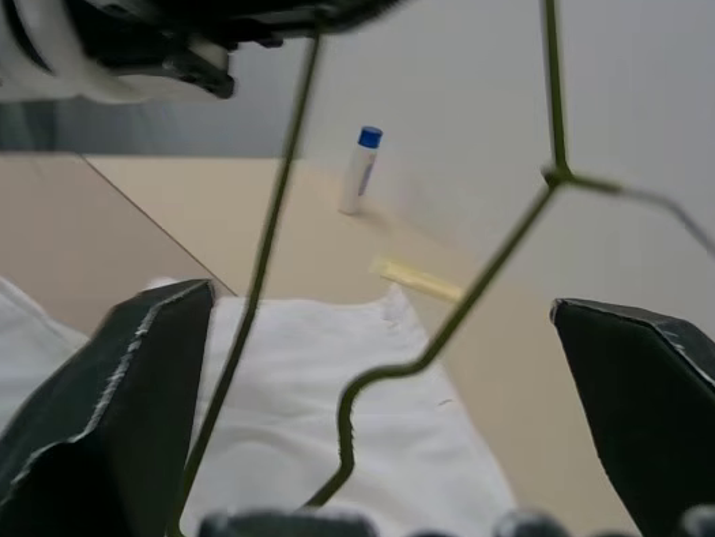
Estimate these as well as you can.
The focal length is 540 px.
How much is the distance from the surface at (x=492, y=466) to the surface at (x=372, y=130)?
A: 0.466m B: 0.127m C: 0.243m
A
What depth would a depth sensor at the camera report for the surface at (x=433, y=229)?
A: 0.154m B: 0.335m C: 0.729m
C
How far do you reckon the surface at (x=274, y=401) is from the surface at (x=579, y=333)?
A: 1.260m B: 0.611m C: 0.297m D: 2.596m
C
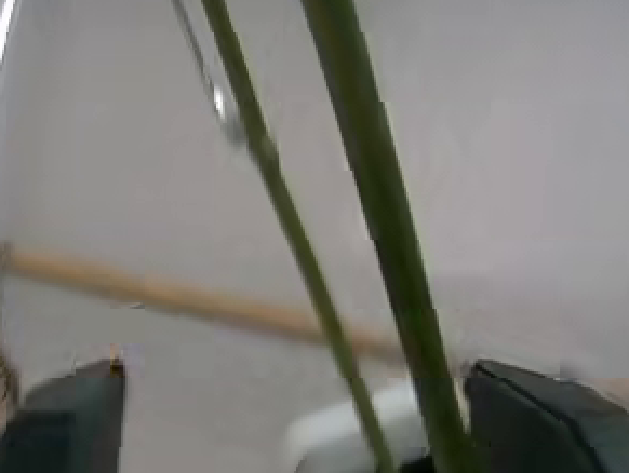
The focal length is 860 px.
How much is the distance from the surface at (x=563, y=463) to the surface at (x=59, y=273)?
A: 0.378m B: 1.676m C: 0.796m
C
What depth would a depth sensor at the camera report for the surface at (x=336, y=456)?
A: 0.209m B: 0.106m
A
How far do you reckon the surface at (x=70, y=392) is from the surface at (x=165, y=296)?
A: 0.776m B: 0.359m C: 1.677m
A
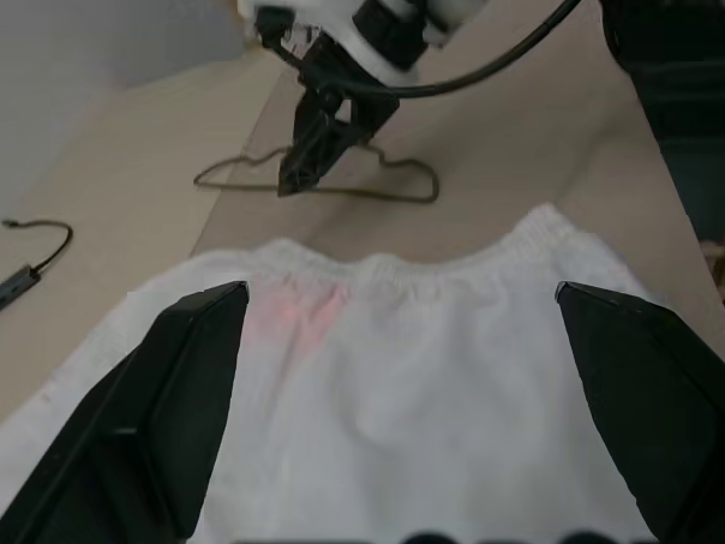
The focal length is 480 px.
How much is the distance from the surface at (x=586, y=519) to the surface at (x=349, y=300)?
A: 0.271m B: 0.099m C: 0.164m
C
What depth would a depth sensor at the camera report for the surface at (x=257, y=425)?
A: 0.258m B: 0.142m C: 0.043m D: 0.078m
A
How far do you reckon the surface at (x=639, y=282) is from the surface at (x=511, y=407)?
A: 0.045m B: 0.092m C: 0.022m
B
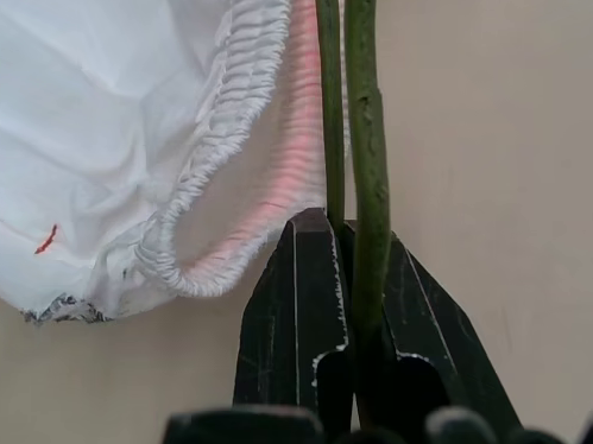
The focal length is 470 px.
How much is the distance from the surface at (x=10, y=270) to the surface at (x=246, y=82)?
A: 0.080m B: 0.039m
A
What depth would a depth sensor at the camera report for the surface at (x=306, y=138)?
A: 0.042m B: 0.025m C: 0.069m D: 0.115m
D
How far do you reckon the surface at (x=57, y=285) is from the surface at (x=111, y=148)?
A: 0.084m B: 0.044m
B
